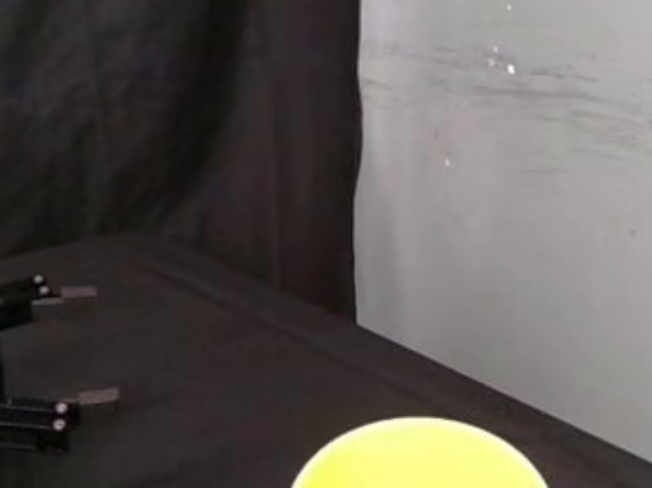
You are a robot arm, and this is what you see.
Relative to the camera, the black curtain near (46, 59) sits at a depth of 0.76 m.
Between the black curtain near (46, 59) and the spot at pixel (80, 434), the distance is 0.42 m.
The spot at pixel (545, 424) appears at a camera distance of 0.47 m.
